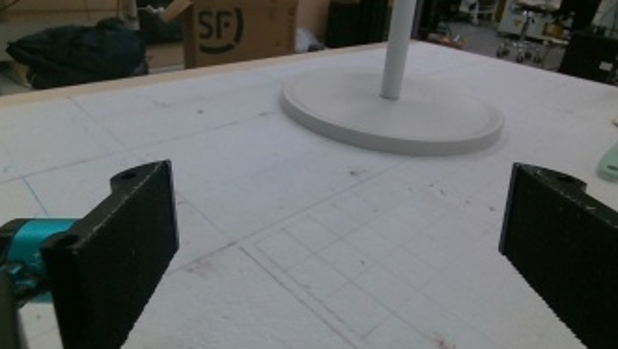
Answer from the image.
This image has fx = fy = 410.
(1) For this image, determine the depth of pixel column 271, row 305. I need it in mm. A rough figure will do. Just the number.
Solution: 175
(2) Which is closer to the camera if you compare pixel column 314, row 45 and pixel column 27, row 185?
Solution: pixel column 27, row 185
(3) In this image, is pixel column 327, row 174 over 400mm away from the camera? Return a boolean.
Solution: false
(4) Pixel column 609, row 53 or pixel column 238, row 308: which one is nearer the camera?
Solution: pixel column 238, row 308
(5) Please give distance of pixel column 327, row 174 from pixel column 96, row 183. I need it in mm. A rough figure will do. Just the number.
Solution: 148
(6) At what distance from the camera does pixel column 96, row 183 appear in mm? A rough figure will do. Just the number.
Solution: 246
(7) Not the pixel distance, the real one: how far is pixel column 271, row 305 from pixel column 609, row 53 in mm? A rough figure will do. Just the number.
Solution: 2783
